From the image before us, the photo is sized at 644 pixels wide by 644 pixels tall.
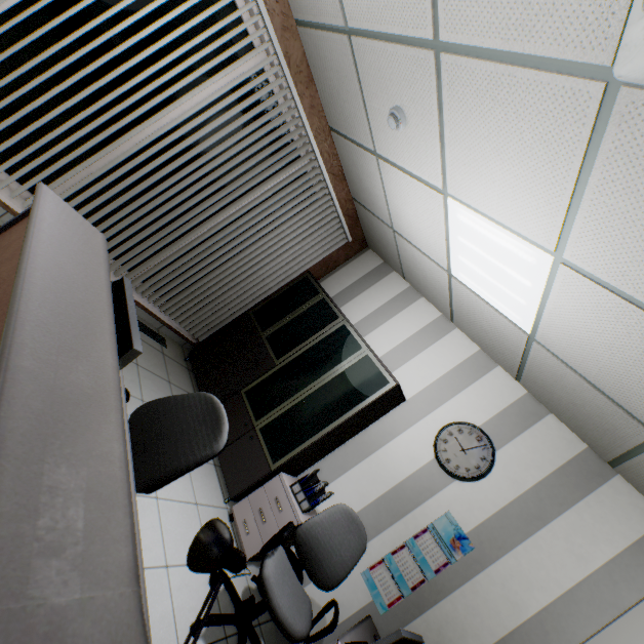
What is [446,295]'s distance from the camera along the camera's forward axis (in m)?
3.82

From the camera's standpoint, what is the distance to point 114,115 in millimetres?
2830

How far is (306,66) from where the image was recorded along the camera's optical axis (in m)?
3.38

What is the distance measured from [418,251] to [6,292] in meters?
3.49

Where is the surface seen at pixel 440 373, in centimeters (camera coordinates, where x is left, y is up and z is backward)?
(-141, -62, -391)

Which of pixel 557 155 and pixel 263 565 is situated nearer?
pixel 557 155

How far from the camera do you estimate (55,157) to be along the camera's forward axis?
3.09 metres

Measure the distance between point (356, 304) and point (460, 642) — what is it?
3.70m

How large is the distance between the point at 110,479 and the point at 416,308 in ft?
13.6

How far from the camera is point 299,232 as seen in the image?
4469 mm

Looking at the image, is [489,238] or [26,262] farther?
[489,238]

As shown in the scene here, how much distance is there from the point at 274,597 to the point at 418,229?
3.35 metres

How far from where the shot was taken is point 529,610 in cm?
264

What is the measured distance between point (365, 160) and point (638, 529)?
4127mm

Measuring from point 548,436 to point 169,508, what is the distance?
3.54 m

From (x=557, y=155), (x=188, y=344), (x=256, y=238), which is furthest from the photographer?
(x=188, y=344)

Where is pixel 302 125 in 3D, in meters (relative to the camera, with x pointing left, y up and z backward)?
(0.22, 2.21, -3.71)

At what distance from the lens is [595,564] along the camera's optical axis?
8.70ft

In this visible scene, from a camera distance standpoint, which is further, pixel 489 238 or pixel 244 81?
pixel 244 81

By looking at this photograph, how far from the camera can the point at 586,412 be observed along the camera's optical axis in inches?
108

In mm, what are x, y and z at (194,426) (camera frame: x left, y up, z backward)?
(701, -573, -1804)

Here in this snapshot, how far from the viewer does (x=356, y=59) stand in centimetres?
260

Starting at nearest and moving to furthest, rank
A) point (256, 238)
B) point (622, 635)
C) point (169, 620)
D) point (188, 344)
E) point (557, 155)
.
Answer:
point (557, 155)
point (169, 620)
point (622, 635)
point (256, 238)
point (188, 344)
